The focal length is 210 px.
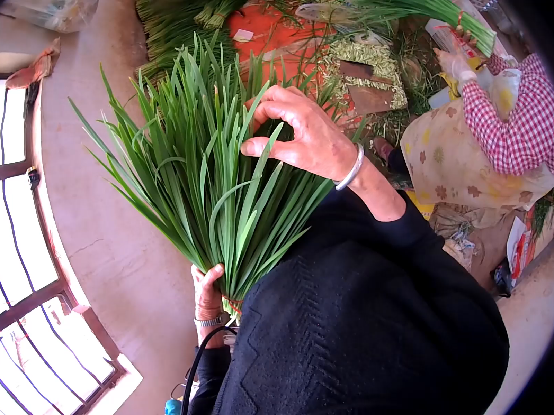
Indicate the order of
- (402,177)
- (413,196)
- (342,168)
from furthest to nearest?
(402,177) → (413,196) → (342,168)

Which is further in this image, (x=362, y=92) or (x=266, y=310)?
(x=362, y=92)

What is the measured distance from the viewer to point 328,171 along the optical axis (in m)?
0.204

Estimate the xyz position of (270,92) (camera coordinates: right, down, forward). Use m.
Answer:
(-0.004, -0.133, 0.220)

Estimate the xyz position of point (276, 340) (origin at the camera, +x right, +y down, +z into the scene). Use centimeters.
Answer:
(0.3, 13.4, 18.4)

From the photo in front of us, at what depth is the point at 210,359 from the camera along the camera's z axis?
13.04 inches

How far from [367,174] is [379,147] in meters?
1.074

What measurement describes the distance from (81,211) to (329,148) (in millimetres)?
871

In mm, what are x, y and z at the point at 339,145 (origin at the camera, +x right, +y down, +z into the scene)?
(63, -61, 196)

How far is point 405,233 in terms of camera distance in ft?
0.815

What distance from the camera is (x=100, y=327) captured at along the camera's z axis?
452 millimetres

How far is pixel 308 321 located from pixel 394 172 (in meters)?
1.179

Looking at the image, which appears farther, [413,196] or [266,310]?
[413,196]

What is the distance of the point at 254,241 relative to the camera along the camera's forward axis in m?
0.325

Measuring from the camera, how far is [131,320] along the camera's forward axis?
620 mm

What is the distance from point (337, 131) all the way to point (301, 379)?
0.747 feet

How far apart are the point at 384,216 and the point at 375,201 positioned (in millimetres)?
42

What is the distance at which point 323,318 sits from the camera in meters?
0.176

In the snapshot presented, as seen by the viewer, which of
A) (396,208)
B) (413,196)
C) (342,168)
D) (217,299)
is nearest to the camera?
(342,168)

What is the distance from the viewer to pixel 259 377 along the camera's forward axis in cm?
14.9

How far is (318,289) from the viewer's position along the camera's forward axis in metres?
0.226

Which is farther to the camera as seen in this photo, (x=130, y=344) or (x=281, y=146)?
(x=130, y=344)

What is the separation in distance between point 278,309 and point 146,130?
0.849ft
